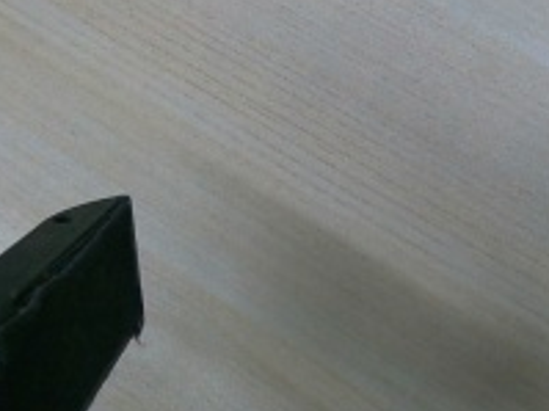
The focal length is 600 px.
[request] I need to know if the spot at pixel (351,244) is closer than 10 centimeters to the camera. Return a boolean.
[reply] False
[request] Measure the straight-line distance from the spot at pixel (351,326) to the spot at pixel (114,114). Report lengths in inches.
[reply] 2.8 inches.
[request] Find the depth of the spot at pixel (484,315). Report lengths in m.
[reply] 0.122 meters.
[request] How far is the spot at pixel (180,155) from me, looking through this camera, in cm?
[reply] 13.7 centimeters.
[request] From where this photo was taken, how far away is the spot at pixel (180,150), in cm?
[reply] 13.7 centimeters.
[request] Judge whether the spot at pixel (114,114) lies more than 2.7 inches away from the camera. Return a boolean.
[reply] True
